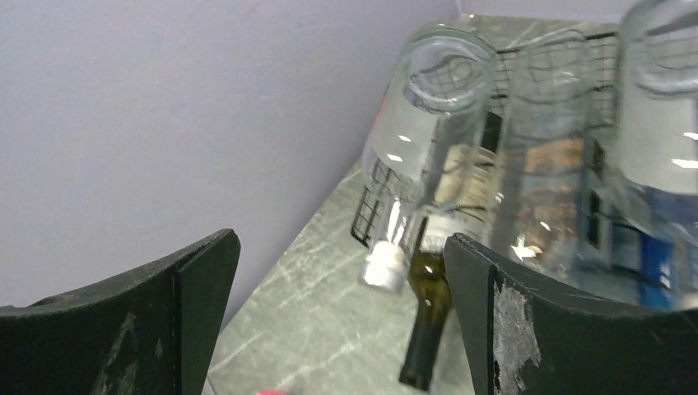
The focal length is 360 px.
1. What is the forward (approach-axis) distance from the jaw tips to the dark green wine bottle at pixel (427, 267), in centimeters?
It's 8.4 cm.
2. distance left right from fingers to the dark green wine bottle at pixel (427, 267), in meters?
Close to 0.073 m to the right.
